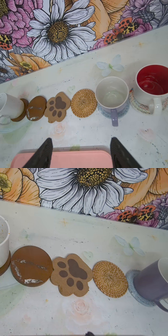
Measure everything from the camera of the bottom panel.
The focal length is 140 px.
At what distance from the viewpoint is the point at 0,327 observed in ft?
0.768

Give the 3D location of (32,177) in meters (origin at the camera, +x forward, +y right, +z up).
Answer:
(0.422, -0.160, 0.218)

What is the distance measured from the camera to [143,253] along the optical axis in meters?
0.575

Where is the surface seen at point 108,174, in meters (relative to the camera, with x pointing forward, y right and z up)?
(0.490, 0.068, 0.223)

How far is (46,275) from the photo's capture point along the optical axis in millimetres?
334

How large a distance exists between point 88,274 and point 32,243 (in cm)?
17.7

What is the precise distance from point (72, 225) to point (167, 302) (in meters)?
0.358

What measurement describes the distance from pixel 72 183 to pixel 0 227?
29.7 centimetres

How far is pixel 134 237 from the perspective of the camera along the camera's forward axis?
61.1 cm

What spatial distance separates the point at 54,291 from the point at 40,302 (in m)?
0.044

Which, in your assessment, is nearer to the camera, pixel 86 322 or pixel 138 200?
pixel 86 322

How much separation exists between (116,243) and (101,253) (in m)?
0.087

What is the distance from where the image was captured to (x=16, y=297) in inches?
11.00

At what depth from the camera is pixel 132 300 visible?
1.425 feet

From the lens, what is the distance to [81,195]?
0.520 meters

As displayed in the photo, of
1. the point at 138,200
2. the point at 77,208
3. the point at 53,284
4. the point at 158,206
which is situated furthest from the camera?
the point at 158,206

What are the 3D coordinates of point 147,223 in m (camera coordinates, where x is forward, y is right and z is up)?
(0.724, 0.258, 0.113)

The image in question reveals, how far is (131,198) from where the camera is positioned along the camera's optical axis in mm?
590

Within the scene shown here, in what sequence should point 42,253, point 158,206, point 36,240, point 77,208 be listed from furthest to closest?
point 158,206 → point 77,208 → point 36,240 → point 42,253

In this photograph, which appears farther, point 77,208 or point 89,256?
point 77,208

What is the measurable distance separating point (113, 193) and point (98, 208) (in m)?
0.068

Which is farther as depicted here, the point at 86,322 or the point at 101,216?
the point at 101,216

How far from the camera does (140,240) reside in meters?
0.616
